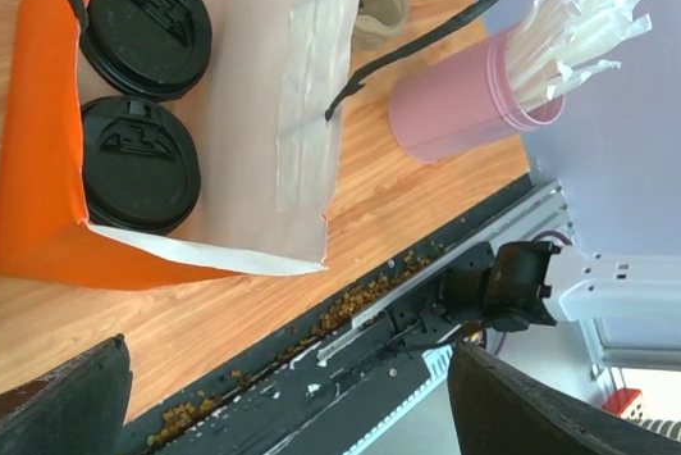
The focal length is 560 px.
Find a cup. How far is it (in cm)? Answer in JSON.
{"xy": [455, 110], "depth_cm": 57.8}
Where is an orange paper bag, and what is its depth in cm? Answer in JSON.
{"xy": [282, 14], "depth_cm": 30.6}
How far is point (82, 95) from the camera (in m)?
0.334
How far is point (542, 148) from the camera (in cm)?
83.8
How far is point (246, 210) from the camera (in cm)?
30.9
